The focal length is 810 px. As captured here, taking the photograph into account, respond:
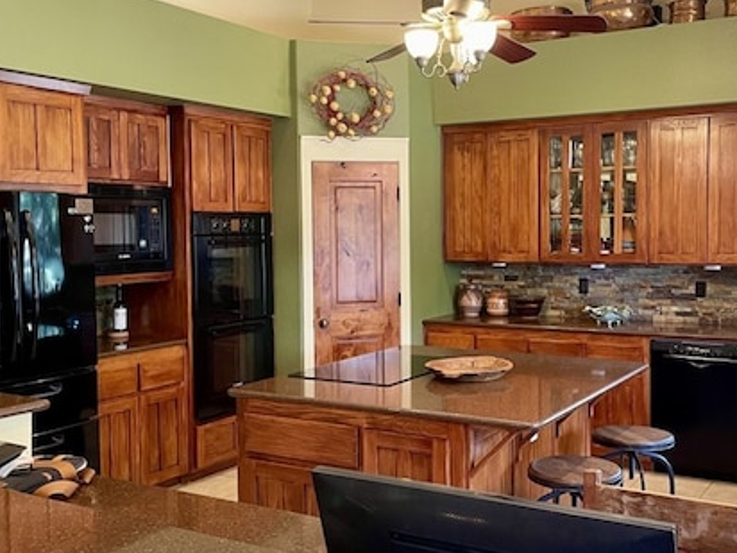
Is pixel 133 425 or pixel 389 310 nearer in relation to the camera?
pixel 133 425

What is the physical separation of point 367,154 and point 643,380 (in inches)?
92.4

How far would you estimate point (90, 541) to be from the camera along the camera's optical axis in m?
1.18

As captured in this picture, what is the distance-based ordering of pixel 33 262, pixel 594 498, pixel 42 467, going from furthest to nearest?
pixel 33 262, pixel 42 467, pixel 594 498

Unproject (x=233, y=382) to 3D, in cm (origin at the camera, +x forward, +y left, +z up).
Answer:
(535, 88, -69)

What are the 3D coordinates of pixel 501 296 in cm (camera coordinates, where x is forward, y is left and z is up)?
(601, -100, -15)

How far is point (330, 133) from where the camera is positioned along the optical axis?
5450 mm

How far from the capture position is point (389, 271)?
18.7ft

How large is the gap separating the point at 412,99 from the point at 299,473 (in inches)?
129

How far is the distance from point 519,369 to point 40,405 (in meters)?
2.07

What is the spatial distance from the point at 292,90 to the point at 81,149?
1.63m

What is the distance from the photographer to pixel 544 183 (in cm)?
559

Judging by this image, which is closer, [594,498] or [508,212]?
[594,498]

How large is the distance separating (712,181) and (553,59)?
4.30 ft

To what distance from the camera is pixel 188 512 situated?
1842mm

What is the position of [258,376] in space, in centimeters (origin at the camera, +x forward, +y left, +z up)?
(557, 75, -68)

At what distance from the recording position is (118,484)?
6.73ft

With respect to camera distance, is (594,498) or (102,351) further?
(102,351)

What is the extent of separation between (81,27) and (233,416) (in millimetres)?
2523

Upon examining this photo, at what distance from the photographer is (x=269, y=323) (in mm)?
5601

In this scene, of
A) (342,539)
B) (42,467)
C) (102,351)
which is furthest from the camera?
(102,351)

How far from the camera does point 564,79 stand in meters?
5.34

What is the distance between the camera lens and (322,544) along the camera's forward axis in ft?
5.45
